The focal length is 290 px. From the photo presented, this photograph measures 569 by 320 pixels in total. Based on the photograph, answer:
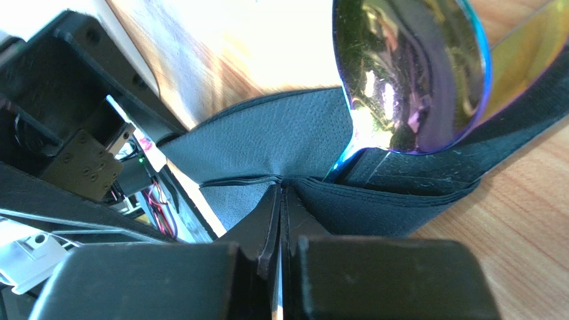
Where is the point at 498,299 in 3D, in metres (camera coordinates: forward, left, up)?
(0.082, -0.063, -0.041)

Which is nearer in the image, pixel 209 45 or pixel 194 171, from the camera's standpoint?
pixel 209 45

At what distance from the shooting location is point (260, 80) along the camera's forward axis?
0.128m

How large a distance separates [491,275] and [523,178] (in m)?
0.034

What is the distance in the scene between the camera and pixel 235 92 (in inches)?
6.01

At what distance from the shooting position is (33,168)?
15.9 cm

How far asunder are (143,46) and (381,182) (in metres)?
0.245

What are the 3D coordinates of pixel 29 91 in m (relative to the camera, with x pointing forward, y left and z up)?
(0.142, 0.126, 0.034)

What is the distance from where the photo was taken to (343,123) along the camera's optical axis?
0.097 m

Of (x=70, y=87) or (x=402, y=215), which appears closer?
(x=402, y=215)

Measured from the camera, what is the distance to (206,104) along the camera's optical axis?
0.193 meters

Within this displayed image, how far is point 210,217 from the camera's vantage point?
0.361 m

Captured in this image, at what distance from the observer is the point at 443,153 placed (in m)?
0.073

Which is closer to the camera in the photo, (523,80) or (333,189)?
(523,80)

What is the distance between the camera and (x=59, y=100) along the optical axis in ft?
0.514

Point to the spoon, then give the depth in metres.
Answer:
(409, 74), 0.066 metres

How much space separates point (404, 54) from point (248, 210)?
124 millimetres

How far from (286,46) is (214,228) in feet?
0.996
